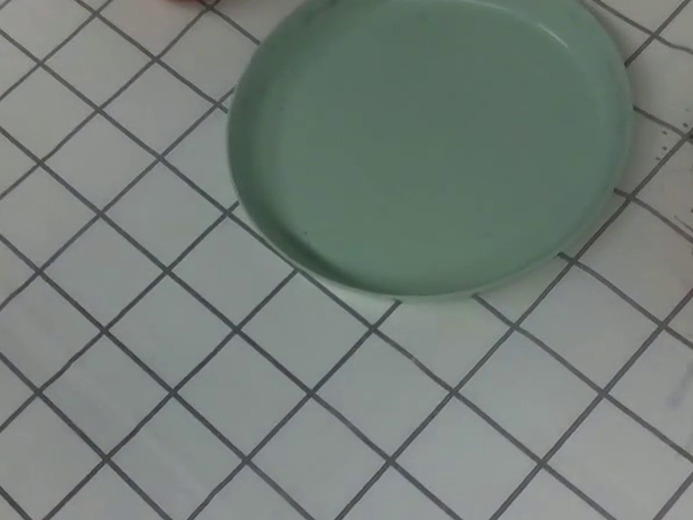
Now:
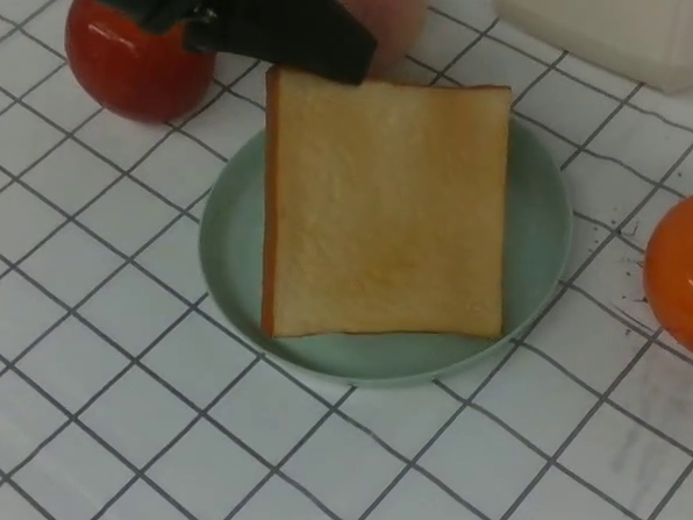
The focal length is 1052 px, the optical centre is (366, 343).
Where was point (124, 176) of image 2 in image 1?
[154, 62]
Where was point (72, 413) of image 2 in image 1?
[103, 325]
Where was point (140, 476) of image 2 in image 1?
[173, 395]
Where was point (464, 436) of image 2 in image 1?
[510, 364]
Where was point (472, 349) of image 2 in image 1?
[520, 264]
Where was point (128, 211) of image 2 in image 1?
[158, 102]
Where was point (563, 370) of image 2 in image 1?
[620, 293]
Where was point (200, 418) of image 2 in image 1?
[234, 334]
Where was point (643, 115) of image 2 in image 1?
out of view
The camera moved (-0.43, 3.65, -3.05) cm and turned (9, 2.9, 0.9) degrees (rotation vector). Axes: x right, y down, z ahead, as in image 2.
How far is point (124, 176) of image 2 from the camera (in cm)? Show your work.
Match in image 1: (154, 62)
Lens distortion: small
Without the rotation = (154, 62) rotated by (-9, -2.9, -0.9) degrees = (102, 235)
Disparity in y = 235 - 176 = 59 px
Pixels from centre = 235 - 343 = -108 px
Depth = (focal length * move down - pixels from centre * move ahead) / disparity = (1052 * 3.65 - (-108) * (-3.05)) / 59 = (3839.8 - 329.4) / 59 = 3510.4 / 59 = 59.5 cm
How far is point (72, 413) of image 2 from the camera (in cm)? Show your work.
Match in image 1: (103, 325)
Lens distortion: small
Without the rotation = (103, 325) rotated by (-9, -2.9, -0.9) degrees = (44, 497)
Disparity in y = 497 - 413 = 84 px
Pixels from centre = 497 - 343 = 154 px
Depth = (focal length * move down - pixels from centre * move ahead) / disparity = (1052 * 3.65 - 154 * (-3.05)) / 84 = (3839.8 - (-469.7)) / 84 = 4309.5 / 84 = 51.3 cm
